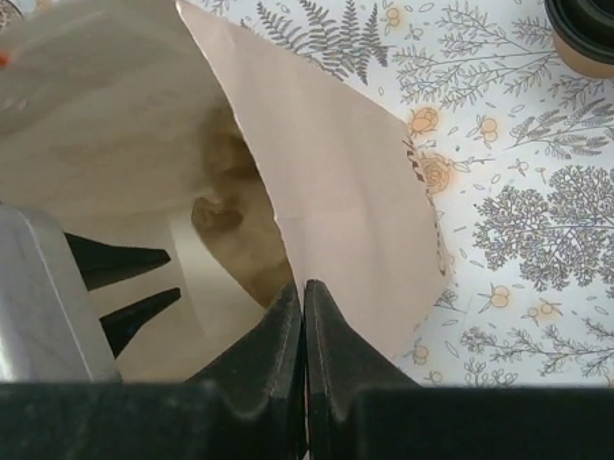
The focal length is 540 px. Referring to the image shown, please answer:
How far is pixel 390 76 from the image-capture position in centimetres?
39.2

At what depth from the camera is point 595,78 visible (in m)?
0.334

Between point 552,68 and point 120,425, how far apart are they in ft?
1.270

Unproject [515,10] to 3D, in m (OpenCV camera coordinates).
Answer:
(0.143, -0.151, 0.364)

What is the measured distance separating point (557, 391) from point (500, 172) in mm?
355

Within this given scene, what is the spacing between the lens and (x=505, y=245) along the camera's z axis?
0.365 meters

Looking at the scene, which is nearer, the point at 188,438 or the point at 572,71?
the point at 188,438

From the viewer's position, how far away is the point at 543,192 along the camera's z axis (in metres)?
0.357

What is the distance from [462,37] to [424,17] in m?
0.032

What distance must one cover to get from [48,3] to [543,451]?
0.577m

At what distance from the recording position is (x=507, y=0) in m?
0.365

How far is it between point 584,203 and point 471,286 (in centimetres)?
9.2

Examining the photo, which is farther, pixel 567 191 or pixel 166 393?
pixel 567 191

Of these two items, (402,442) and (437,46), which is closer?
(402,442)

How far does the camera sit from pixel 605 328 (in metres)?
0.345

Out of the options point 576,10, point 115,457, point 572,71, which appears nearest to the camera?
point 115,457

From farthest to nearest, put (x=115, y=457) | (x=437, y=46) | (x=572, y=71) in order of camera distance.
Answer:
(x=437, y=46)
(x=572, y=71)
(x=115, y=457)

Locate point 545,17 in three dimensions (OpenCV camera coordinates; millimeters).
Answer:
(162, -144, 358)

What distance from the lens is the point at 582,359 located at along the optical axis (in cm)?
34.9

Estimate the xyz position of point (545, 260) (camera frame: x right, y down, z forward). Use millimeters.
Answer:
(160, 21, 357)

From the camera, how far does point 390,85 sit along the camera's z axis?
1.284 feet

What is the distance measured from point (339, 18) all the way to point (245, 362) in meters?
0.366

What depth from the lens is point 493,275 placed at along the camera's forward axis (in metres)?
0.367
